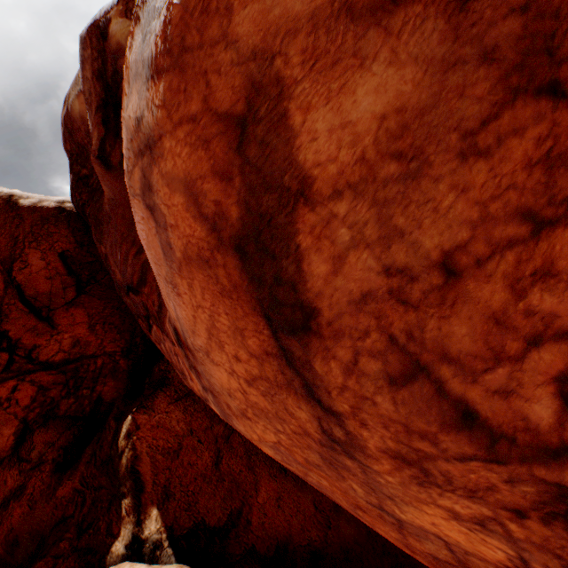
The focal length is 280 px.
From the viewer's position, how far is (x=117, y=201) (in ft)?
22.9

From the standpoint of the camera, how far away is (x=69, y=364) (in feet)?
37.0

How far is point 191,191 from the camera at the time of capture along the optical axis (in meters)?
2.79

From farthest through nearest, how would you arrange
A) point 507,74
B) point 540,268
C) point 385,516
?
point 385,516, point 507,74, point 540,268

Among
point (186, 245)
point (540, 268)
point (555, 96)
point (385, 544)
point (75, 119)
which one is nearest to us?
point (540, 268)

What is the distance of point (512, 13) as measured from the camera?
2.07 metres

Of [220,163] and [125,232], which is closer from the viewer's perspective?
[220,163]

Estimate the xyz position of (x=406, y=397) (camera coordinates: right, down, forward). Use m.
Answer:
(0.87, 0.81, 2.03)

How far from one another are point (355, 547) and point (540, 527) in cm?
768

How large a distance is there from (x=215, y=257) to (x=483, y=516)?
2.96 m

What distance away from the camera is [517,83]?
2020 mm

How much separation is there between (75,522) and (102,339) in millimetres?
6189

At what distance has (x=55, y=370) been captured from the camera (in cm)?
1100

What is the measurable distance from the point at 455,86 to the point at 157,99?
9.05 ft

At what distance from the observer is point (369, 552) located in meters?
7.50

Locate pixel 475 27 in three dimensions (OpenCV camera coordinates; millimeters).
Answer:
(1497, -2004, 2223)

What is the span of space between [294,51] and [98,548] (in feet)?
37.5

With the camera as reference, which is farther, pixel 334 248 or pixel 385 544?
pixel 385 544

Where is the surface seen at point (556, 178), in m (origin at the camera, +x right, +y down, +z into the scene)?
(1.71, -0.66, 1.79)

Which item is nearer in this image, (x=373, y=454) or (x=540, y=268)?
(x=540, y=268)

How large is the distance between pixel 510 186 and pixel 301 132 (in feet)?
5.18

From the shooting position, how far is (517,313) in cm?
178

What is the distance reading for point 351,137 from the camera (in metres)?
2.35
